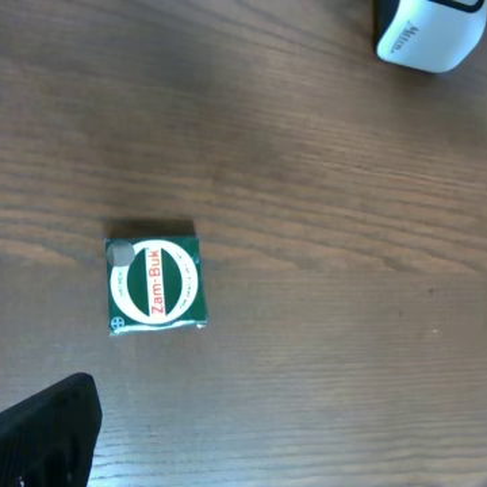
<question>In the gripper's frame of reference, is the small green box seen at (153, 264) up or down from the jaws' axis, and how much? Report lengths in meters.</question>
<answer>In the tool frame, the vertical correction needed to align with the small green box seen at (153, 264) is 0.07 m down.</answer>
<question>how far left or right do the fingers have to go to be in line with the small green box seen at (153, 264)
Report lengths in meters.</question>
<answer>It comes to 0.10 m to the left.</answer>
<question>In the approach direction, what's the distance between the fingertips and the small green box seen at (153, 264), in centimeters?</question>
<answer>The small green box seen at (153, 264) is 19 cm ahead.</answer>
